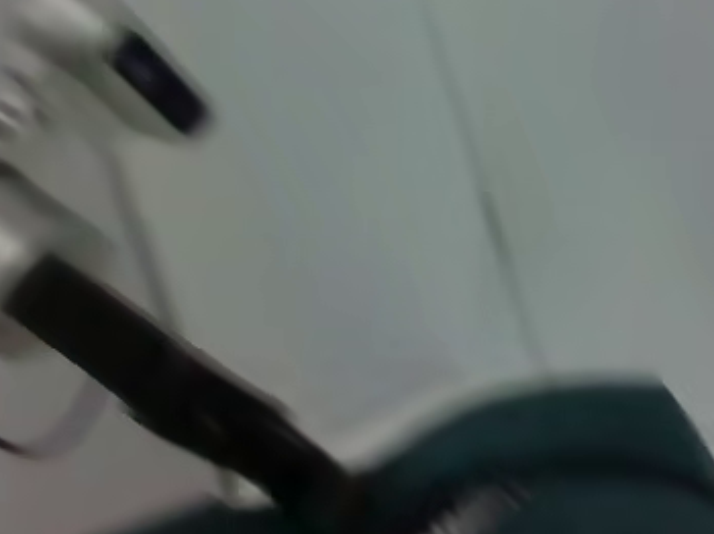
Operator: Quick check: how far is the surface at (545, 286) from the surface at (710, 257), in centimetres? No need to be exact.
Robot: Roughly 16 cm.
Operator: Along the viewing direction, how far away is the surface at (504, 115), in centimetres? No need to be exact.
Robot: 71 cm, roughly.
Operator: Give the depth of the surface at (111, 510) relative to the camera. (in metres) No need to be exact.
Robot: It's roughly 1.72 m from the lens.
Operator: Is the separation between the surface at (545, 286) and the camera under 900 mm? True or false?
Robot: True
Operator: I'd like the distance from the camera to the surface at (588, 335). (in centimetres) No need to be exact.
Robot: I'd say 73 cm.
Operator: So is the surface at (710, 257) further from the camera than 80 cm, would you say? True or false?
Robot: False
